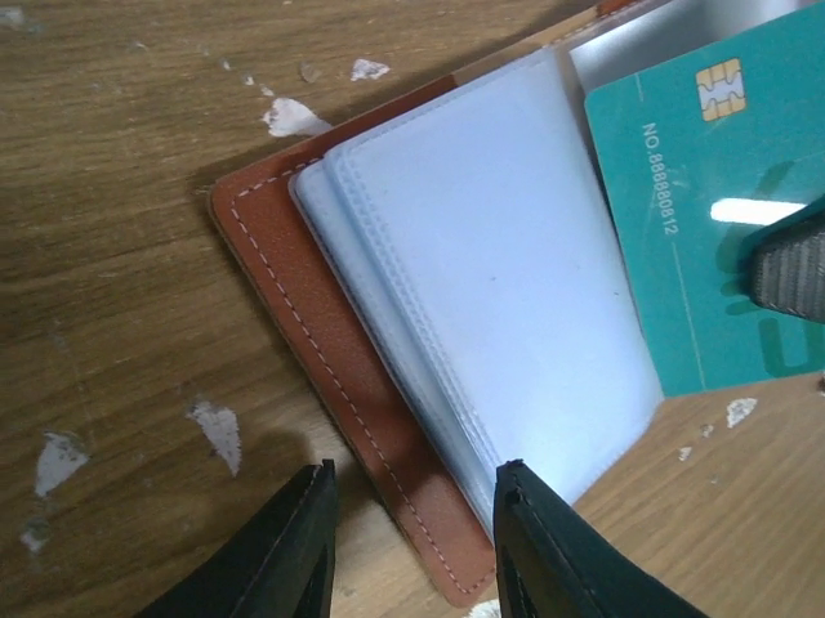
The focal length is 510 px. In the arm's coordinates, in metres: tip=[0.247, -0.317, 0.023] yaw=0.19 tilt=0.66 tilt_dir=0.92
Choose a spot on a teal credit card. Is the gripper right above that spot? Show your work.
Teal credit card: pixel (696, 219)
Spot straight below the gripper: (391, 480)
Error right in the picture ≈ 0.071 m
Error up in the picture ≈ 0.055 m
Picture right, in the arm's axes = (cos(yaw), sin(yaw)) = (cos(0.19), sin(0.19)) = (0.982, 0.189)
Picture up, in the arm's axes = (-sin(yaw), cos(yaw)) = (-0.189, 0.982)
Move = error right · picture right + error up · picture up = 0.071 · (0.982, 0.189) + 0.055 · (-0.189, 0.982) = (0.059, 0.067) m
Goal = tip + move = (0.247, -0.317) + (0.059, 0.067) = (0.306, -0.250) m
Distance to move = √(0.059² + 0.067²) = 0.089 m
Lined up (within 0.02 m)? 0.089 ≥ 0.02, so no
